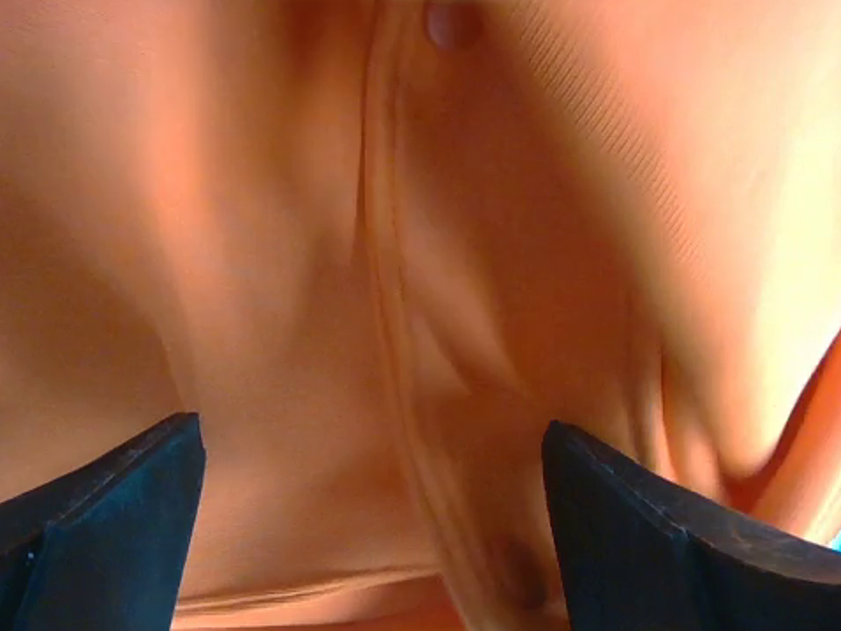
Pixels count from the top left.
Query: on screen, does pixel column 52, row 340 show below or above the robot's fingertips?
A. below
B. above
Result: B.
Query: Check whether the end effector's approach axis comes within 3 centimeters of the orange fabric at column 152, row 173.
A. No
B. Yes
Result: A.
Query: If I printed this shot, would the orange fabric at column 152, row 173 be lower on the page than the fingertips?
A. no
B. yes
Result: A.
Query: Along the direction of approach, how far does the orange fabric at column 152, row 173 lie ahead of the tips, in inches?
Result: 0.9 inches
